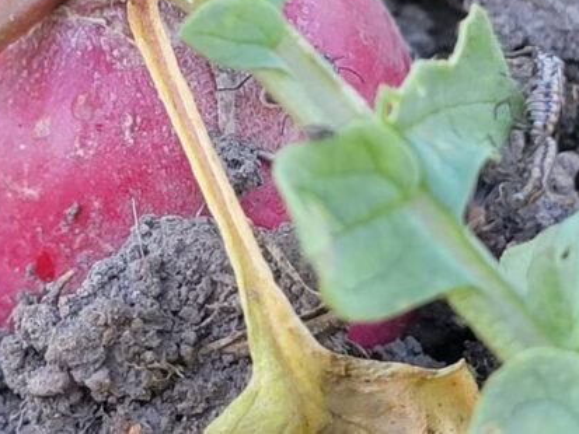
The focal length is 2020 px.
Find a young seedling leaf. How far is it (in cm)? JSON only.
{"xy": [457, 109], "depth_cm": 13.9}
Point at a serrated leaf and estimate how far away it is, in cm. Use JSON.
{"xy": [369, 221], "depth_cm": 12.7}
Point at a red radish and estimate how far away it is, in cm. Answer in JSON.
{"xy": [108, 119], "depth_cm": 16.7}
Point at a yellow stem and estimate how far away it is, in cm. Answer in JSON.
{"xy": [215, 188], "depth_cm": 15.6}
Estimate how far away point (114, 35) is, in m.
0.171
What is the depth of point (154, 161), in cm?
16.6
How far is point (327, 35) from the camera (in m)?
0.171
